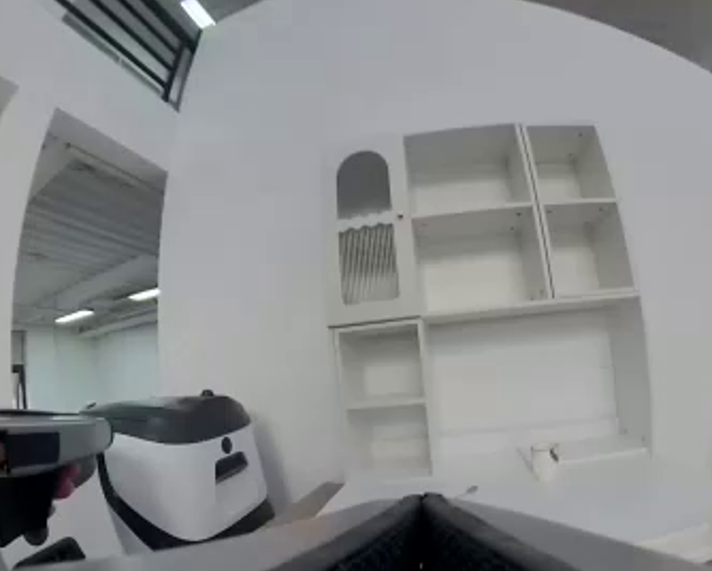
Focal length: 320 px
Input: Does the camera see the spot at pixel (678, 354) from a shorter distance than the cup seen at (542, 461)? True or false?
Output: false
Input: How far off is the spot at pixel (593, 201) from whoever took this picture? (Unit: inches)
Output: Approximately 32.9 in.
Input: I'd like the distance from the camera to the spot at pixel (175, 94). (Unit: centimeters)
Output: About 201.6 cm.
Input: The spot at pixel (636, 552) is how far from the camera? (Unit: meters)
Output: Roughly 0.041 m from the viewpoint.
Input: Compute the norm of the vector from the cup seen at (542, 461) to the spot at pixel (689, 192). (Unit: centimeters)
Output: The distance is about 129.1 cm.
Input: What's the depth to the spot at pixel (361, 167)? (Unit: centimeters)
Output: Maybe 108.4 cm.
